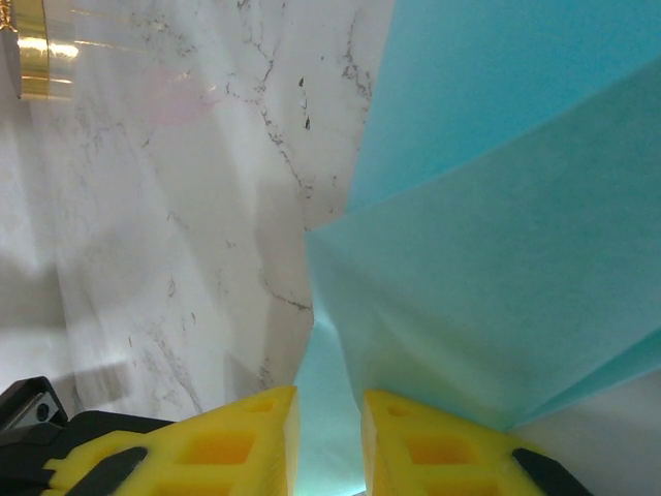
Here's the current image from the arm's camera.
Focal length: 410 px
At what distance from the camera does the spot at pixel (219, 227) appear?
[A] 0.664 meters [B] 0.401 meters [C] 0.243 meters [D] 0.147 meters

D

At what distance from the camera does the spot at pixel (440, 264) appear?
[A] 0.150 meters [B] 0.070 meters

B

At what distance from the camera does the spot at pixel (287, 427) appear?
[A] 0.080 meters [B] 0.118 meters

A

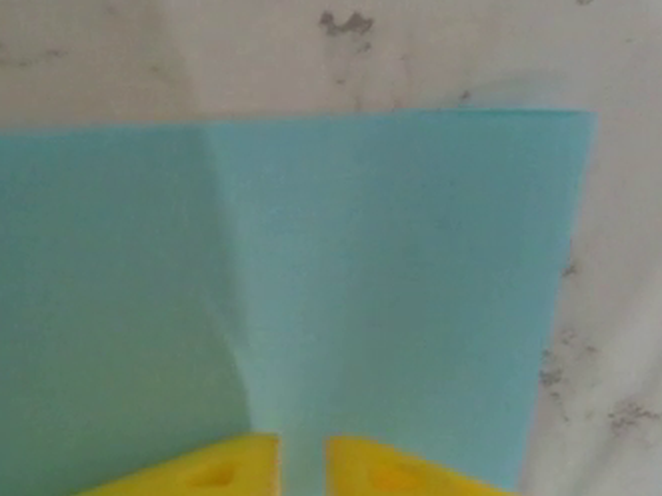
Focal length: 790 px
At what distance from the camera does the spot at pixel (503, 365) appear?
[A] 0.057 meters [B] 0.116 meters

B

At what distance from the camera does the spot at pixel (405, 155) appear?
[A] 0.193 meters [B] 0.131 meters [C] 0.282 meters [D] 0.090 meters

D

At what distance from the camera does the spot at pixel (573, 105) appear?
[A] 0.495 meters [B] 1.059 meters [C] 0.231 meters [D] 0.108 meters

D

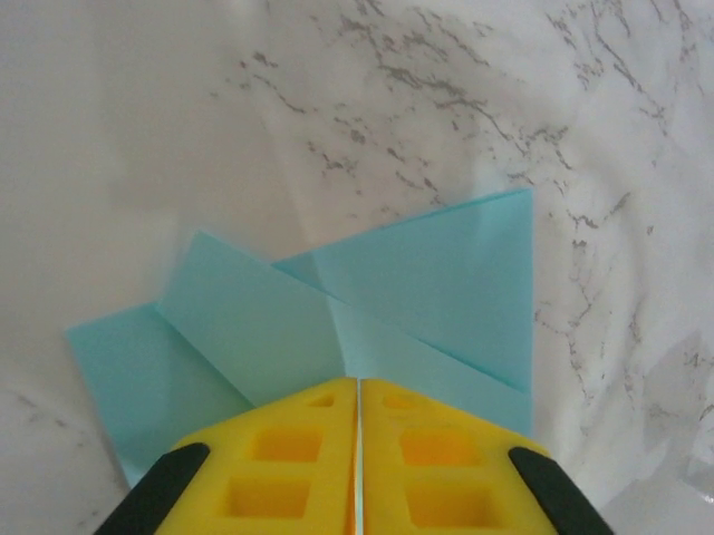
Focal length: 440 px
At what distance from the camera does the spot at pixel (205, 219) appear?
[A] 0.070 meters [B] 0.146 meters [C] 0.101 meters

A

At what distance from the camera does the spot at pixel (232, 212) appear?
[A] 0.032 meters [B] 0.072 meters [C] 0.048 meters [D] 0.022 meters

B

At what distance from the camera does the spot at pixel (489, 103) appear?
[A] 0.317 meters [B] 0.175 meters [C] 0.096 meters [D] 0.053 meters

C

